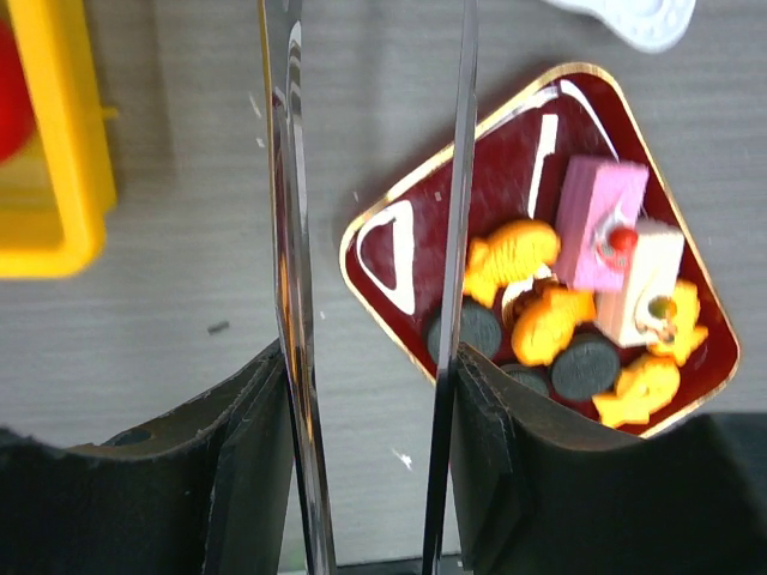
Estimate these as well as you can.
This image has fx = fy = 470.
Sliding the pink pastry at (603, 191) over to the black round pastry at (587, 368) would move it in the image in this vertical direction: down.
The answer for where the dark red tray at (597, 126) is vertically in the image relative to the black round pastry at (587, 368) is up.
